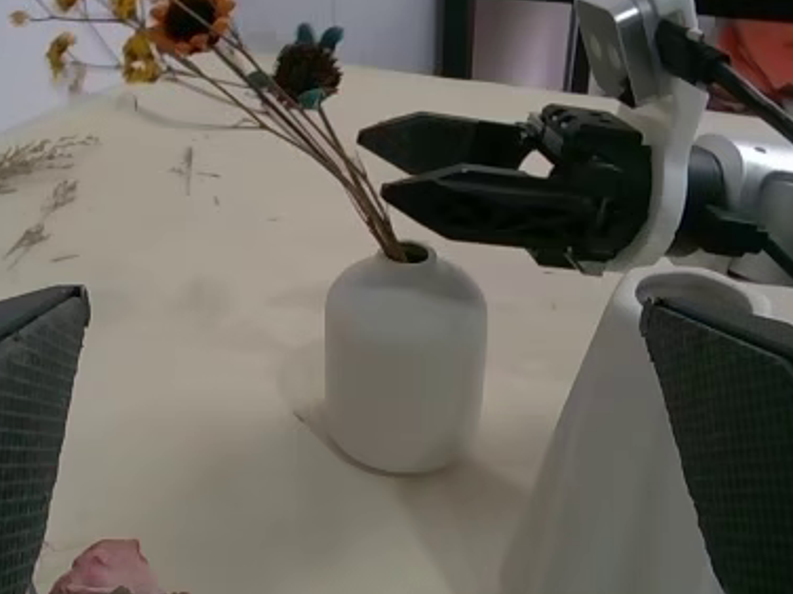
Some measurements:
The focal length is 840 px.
1. Quick check: width of the tall white vase at column 405, row 325?
A: 6.8 cm
B: 17.9 cm
C: 11.0 cm
A
